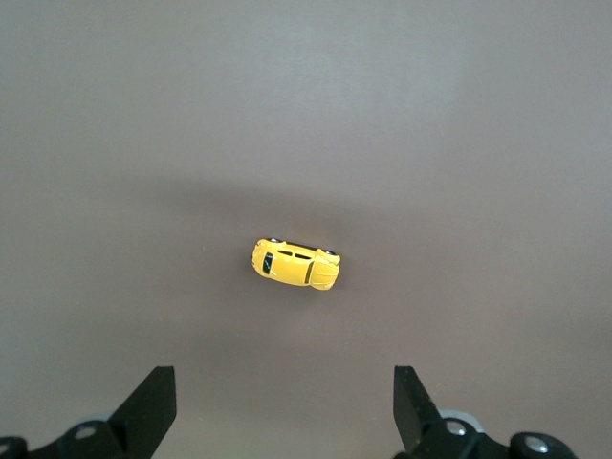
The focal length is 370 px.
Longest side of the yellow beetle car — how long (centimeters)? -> 10.1
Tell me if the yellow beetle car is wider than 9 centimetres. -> no
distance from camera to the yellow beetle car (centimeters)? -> 41.4
